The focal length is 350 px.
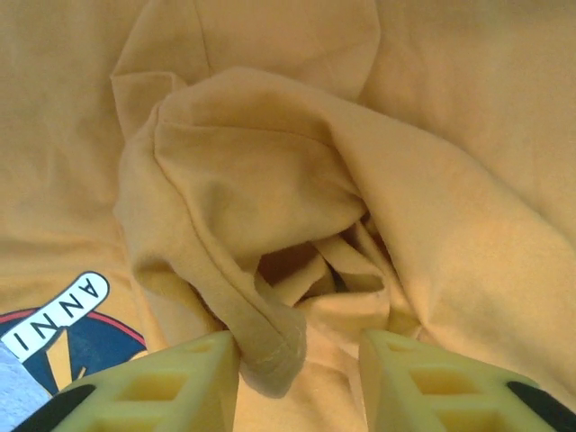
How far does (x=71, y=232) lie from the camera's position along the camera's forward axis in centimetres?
20.0

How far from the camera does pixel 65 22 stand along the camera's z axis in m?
0.188

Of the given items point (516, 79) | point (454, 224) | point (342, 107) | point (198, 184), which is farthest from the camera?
point (516, 79)

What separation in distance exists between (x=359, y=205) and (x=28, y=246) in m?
0.192

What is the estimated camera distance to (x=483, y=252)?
157mm

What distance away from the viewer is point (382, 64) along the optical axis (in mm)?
183

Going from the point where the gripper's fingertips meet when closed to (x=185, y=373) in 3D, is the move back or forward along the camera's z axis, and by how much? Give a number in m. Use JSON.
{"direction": "back", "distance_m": 0.024}

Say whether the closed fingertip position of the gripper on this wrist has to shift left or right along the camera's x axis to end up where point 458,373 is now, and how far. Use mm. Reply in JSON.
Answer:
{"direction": "right", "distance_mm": 31}

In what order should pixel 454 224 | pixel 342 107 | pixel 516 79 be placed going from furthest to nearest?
pixel 516 79 > pixel 454 224 > pixel 342 107

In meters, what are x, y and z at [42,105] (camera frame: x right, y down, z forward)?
(-0.138, -0.061, 0.193)

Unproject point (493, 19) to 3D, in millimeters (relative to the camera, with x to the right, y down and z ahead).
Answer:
(103, -101, 178)

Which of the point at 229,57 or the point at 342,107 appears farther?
the point at 229,57

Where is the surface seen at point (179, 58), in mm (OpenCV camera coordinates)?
(-59, -84, 185)

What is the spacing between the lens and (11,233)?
0.662 ft

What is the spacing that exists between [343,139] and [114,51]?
5.77 inches

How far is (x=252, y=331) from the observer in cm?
8.4

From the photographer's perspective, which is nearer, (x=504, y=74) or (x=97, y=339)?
(x=504, y=74)

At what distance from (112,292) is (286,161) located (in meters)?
0.144

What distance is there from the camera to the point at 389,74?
0.183m

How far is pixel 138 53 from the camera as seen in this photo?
0.598ft

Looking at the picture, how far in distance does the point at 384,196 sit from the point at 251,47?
113 mm

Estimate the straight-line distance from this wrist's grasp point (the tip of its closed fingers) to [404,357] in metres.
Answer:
0.030

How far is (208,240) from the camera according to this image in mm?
84

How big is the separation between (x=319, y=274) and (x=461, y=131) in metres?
0.111

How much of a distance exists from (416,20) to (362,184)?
0.111m

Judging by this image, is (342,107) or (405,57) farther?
(405,57)

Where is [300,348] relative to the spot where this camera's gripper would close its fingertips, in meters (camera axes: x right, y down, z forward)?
(0.001, 0.000, 0.001)
